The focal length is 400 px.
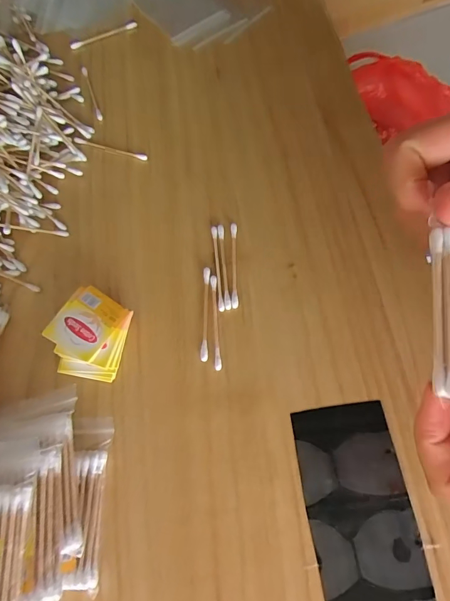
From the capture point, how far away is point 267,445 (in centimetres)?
25.9

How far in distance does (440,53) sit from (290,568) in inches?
56.53

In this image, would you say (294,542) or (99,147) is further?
(99,147)

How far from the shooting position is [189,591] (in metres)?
0.233

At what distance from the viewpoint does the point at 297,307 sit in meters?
0.295

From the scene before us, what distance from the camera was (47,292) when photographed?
0.311 meters

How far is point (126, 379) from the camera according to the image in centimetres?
28.1

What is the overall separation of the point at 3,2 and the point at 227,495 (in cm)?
55.6

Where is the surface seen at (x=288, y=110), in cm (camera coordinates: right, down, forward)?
(6.0, -17.9, 38.1)

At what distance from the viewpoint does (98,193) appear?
1.140 feet

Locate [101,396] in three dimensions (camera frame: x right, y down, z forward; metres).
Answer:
(-0.085, 0.066, 0.277)

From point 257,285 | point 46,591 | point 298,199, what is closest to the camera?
point 46,591

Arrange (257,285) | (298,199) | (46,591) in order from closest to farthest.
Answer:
(46,591), (257,285), (298,199)

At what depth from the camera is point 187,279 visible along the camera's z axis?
0.308m

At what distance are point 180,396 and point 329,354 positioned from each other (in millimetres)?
107

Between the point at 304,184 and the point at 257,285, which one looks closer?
the point at 257,285

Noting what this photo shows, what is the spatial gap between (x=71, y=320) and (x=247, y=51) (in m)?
0.330

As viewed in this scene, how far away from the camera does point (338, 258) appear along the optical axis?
310 mm

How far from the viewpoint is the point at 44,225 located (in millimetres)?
327

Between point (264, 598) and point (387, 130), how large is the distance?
3.619 feet

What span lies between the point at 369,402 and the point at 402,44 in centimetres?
129.2

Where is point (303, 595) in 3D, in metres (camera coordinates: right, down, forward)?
(0.044, 0.166, 0.228)
